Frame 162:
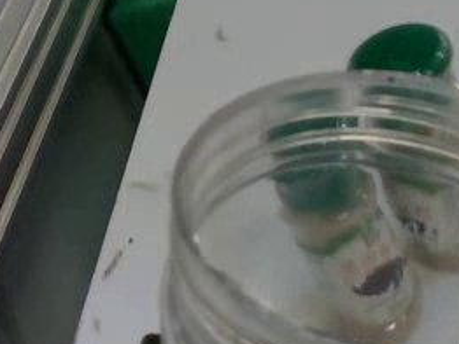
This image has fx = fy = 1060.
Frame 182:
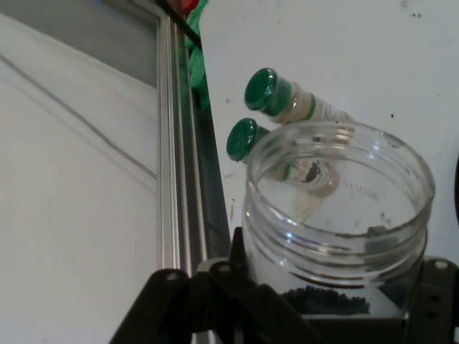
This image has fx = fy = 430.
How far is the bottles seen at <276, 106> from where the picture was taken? About 35.2 cm
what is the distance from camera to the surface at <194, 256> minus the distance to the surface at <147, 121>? About -28.0 cm
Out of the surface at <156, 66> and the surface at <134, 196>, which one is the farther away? The surface at <156, 66>
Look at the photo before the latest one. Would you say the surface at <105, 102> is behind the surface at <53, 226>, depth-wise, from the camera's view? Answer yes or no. Yes
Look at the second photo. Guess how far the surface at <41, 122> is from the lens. About 73.9 cm
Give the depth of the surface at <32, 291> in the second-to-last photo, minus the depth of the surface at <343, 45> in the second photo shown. 41.0 cm
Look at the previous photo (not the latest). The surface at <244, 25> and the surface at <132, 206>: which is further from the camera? The surface at <244, 25>
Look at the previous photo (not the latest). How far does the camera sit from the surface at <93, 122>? About 103.6 cm
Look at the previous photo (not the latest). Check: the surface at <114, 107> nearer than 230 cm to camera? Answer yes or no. Yes
